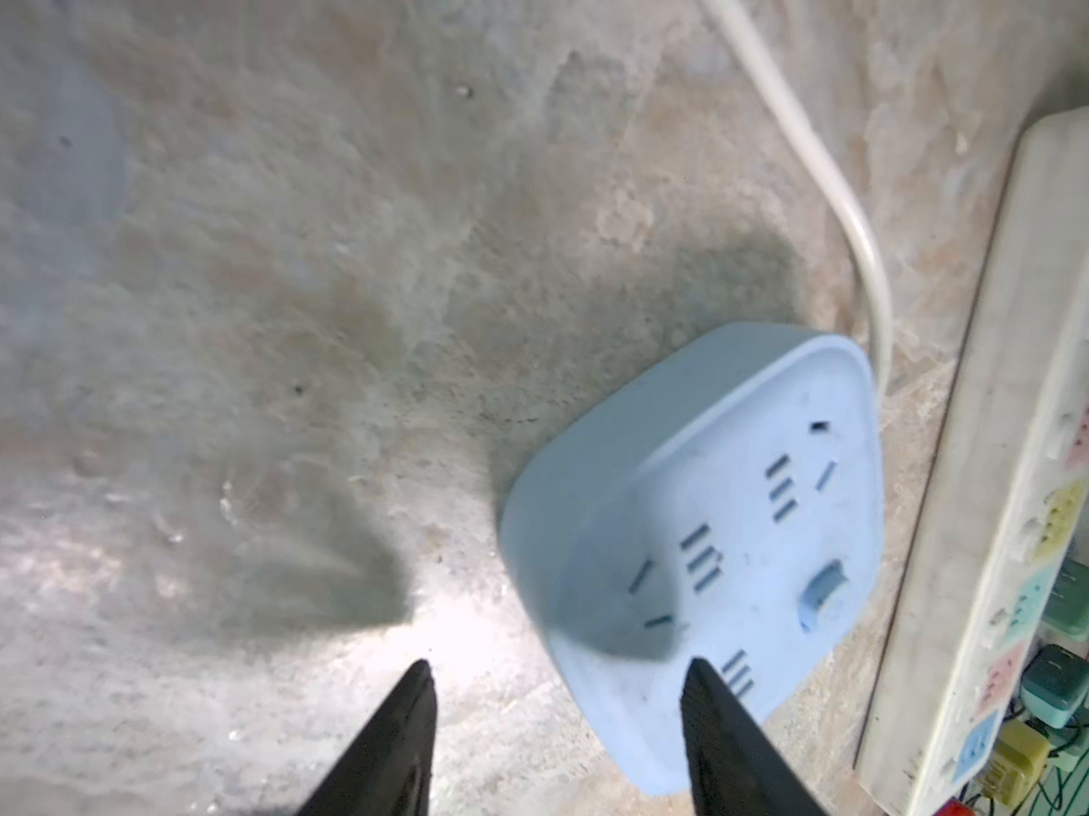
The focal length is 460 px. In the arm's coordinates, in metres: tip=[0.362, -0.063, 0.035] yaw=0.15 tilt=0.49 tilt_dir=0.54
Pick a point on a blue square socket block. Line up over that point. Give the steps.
Blue square socket block: pixel (692, 528)
Going straight down, the gripper lands at: (559, 676)
Error right in the image ≈ 0.028 m
Error up in the image ≈ 0.029 m
Image right, in the arm's axes = (cos(yaw), sin(yaw)) = (cos(0.15), sin(0.15)) = (0.989, 0.149)
Image up, in the arm's axes = (-sin(yaw), cos(yaw)) = (-0.149, 0.989)
Move = error right × image right + error up × image up = 0.028 × (0.989, 0.149) + 0.029 × (-0.149, 0.989) = (0.023, 0.033) m
Goal = tip + move = (0.362, -0.063) + (0.023, 0.033) = (0.385, -0.030) m
Distance to move = √(0.023² + 0.033²) = 0.040 m
Already lined up (within 0.02 m)? 0.040 ≥ 0.02, so no
